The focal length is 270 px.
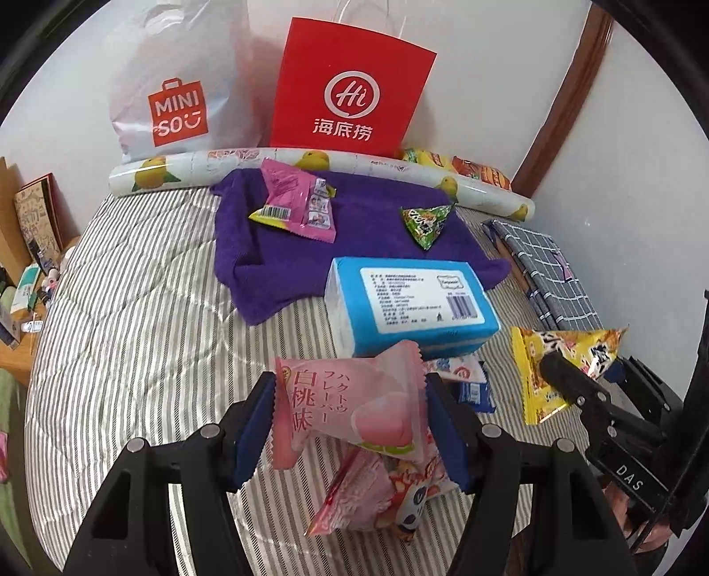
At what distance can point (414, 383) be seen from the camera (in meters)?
0.10

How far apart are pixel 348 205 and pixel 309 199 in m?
0.10

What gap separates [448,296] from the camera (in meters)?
0.24

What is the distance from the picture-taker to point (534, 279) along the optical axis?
1.195ft

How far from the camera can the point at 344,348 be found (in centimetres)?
21.6

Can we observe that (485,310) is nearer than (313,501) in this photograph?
No

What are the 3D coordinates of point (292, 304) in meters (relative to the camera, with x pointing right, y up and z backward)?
(-0.057, 0.004, -0.265)

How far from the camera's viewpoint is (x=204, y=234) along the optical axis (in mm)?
290

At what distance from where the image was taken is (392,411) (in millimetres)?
101

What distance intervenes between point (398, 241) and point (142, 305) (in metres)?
0.32

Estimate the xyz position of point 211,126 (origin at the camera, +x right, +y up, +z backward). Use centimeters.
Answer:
(-19.7, 25.7, -28.5)

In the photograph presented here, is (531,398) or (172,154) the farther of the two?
(172,154)

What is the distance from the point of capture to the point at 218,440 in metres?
0.07

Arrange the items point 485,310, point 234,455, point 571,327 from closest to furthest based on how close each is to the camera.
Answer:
point 234,455
point 485,310
point 571,327

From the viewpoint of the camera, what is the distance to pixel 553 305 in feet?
1.09

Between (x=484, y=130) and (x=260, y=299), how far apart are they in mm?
660

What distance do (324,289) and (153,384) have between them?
186 mm
